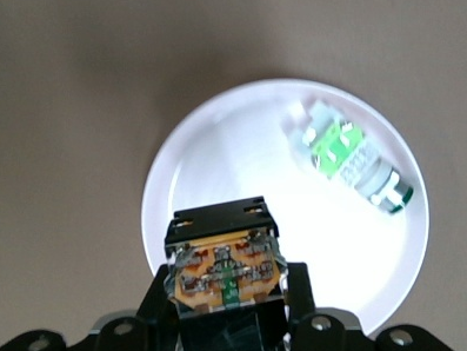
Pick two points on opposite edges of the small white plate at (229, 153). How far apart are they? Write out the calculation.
True size ≈ 17.9 cm
Edge pixels: (157, 155), (427, 231)
Size in pixels = √((427 - 157)² + (231 - 155)²) = 280 px
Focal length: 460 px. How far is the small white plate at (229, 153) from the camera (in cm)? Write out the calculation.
Depth = focal length · true size / size in pixels = 460 · 17.9 / 280 = 29.4 cm
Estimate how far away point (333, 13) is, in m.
0.296
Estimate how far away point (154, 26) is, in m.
0.298
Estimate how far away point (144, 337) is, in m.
0.113
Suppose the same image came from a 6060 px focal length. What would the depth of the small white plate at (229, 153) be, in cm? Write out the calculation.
Depth = focal length · true size / size in pixels = 6060 · 17.9 / 280 = 387.4 cm
